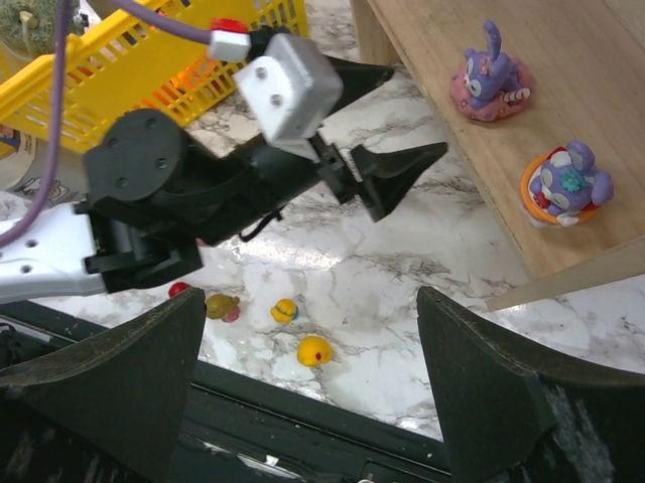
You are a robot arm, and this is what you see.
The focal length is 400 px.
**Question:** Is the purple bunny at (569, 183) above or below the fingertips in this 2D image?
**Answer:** In the 2D image, the purple bunny at (569, 183) is above the fingertips.

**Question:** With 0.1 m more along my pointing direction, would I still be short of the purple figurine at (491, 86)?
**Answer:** Yes

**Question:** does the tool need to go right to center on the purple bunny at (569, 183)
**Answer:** Yes

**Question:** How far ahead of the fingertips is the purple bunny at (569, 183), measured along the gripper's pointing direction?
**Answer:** 0.098 m more.

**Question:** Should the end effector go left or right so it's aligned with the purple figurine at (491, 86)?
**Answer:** Right, that's it.

